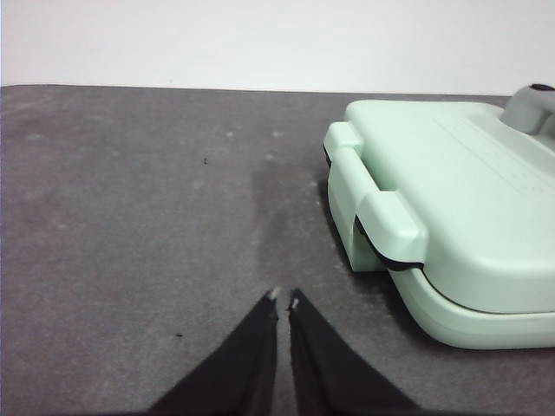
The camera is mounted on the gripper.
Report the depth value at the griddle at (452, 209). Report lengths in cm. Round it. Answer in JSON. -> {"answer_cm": 23}
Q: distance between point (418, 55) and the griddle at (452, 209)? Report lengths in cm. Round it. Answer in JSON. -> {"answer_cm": 56}
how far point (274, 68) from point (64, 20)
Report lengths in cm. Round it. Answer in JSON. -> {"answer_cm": 33}
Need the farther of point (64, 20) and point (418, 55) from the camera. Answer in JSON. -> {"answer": "point (418, 55)"}
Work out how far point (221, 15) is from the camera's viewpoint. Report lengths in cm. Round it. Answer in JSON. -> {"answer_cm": 62}
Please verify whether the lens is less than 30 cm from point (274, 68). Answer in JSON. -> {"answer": false}
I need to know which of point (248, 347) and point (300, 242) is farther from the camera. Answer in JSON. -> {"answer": "point (300, 242)"}
